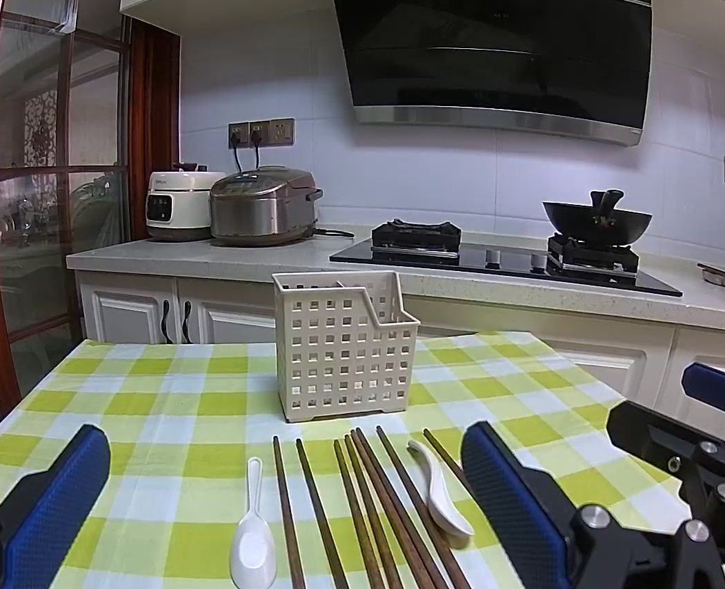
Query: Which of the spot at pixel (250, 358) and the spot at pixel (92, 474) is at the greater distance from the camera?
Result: The spot at pixel (250, 358)
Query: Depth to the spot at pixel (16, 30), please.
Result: Roughly 76.2 cm
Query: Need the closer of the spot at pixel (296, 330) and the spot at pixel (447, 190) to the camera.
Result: The spot at pixel (296, 330)
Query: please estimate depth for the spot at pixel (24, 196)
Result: Roughly 94.5 cm
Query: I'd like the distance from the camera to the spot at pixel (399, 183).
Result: Roughly 133.4 cm
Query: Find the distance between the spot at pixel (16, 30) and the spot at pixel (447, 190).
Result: Roughly 144.7 cm
